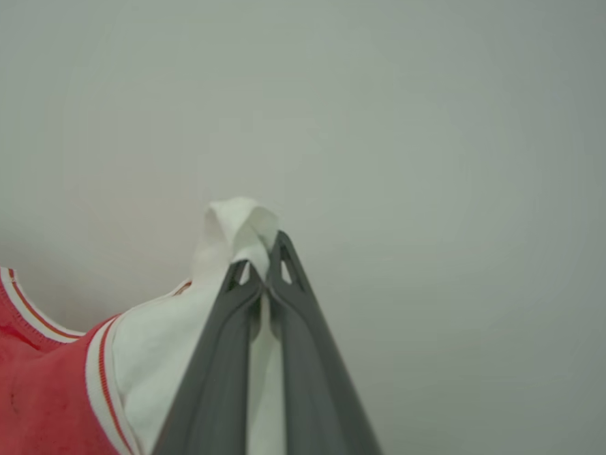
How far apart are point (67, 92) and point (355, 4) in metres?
0.271

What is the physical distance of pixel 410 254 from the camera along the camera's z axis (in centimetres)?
29.8

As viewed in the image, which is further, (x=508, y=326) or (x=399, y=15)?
(x=508, y=326)

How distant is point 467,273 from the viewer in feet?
0.977

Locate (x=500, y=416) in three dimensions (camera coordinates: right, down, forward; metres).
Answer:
(0.185, 0.178, 0.332)

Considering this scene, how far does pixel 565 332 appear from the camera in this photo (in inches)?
12.09

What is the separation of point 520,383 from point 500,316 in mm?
72

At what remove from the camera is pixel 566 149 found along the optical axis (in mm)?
266

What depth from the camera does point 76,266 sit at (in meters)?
0.338

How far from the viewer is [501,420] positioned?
0.333 m

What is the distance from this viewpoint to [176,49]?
0.887 ft

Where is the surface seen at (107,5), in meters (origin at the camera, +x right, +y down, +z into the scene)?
(-0.171, -0.195, 0.264)

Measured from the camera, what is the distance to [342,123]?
0.276 m

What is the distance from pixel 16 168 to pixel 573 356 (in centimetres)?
57.2

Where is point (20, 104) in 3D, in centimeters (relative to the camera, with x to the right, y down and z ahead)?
(-28.6, -12.6, 29.7)

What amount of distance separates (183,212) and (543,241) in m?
0.310

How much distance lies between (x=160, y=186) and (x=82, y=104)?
10.9cm

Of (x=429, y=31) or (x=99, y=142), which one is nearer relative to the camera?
(x=429, y=31)

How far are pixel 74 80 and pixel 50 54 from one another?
0.034m

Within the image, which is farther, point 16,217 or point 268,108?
point 16,217

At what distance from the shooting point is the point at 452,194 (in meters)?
0.282
